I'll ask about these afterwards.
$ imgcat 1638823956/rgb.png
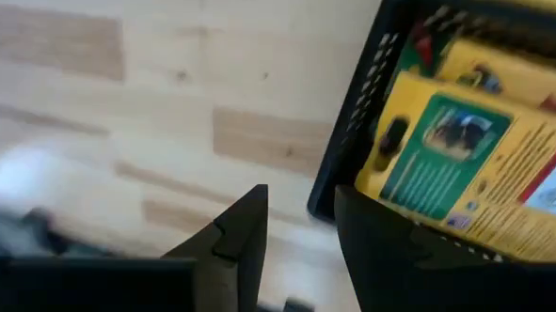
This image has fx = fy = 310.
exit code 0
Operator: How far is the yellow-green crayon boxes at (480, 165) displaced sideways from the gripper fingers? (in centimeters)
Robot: Roughly 8.2 cm right.
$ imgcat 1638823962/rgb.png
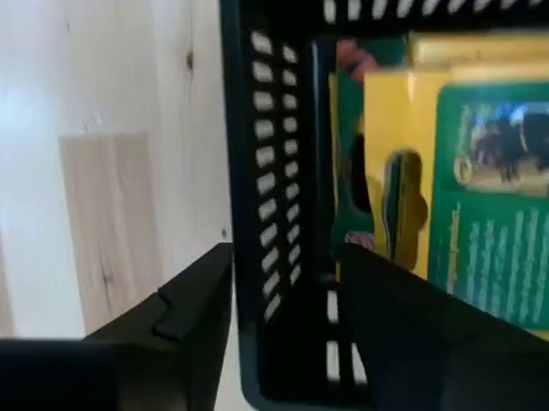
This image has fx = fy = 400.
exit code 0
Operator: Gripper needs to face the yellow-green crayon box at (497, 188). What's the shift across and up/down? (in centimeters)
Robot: The offset is 4.8 cm right and 2.2 cm up.
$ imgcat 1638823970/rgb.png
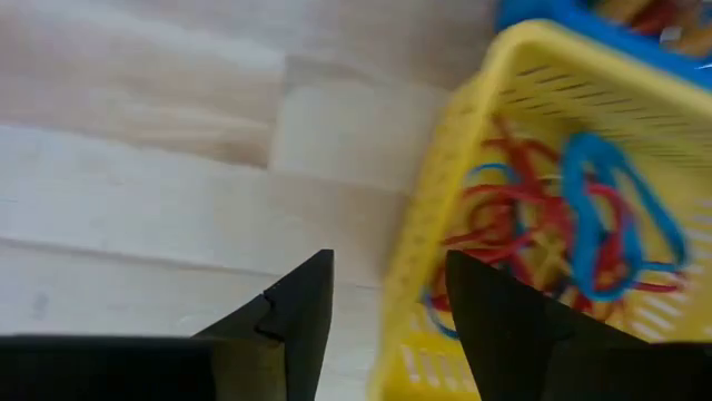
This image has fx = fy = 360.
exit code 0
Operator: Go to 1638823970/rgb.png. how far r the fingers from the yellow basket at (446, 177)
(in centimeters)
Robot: The fingertips are 3.1 cm from the yellow basket at (446, 177).
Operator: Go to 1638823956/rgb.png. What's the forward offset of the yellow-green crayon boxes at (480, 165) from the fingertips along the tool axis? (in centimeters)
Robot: Roughly 3.0 cm.
